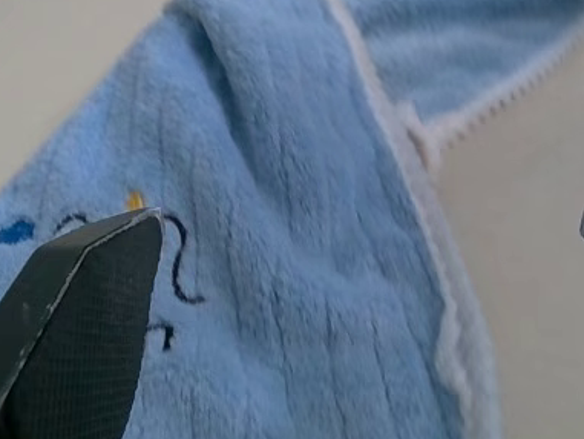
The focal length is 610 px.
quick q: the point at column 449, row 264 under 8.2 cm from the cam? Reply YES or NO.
NO.
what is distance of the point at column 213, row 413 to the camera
About 14 cm.
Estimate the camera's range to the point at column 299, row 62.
About 23 cm.
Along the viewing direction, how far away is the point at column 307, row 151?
About 20 cm.
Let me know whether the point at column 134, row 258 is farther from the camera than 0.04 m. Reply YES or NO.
YES.
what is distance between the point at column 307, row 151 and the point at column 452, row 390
About 9 cm.
